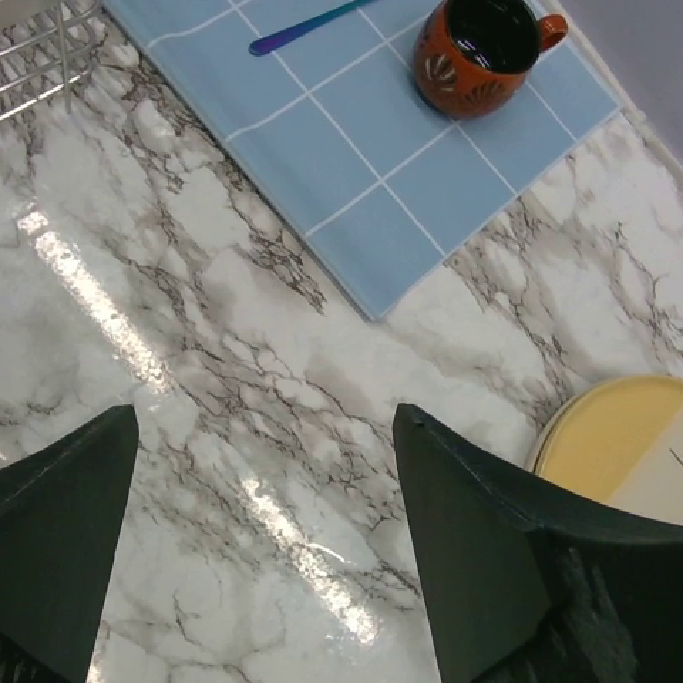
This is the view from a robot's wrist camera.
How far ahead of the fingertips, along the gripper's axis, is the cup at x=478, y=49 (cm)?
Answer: Around 34.7 cm.
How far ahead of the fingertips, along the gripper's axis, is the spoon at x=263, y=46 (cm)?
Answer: Around 34.0 cm.
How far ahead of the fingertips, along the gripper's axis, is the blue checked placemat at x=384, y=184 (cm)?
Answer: Around 26.3 cm.
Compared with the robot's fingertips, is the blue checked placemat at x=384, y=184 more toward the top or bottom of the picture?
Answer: Top.
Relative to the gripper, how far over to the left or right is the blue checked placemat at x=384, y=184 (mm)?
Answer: Right: 79 mm.
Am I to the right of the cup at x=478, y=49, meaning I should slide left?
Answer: No.
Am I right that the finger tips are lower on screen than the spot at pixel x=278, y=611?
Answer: No.
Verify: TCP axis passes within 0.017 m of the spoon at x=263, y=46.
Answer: No.
